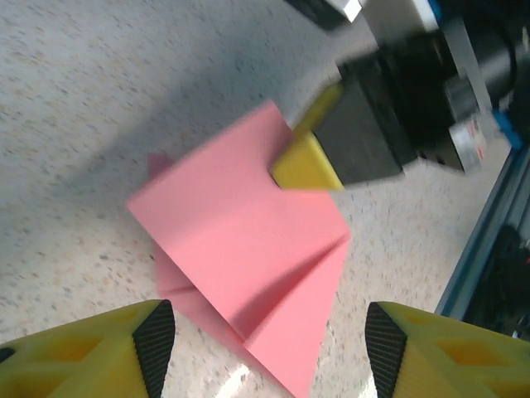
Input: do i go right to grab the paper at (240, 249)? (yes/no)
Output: No.
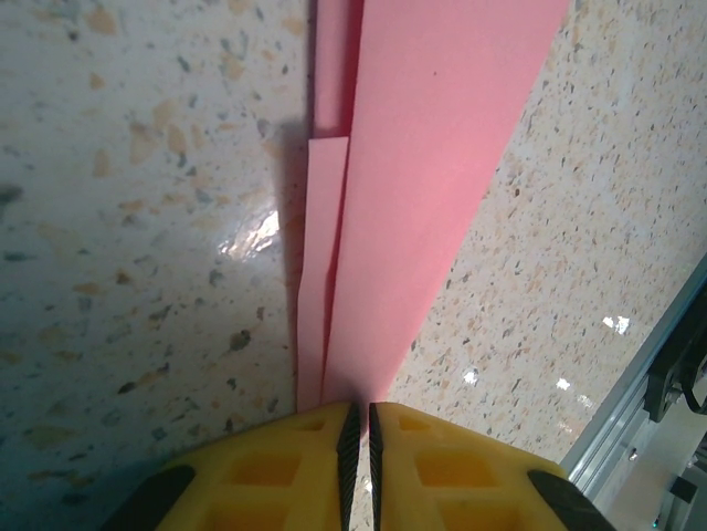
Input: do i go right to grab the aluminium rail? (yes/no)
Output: Yes.
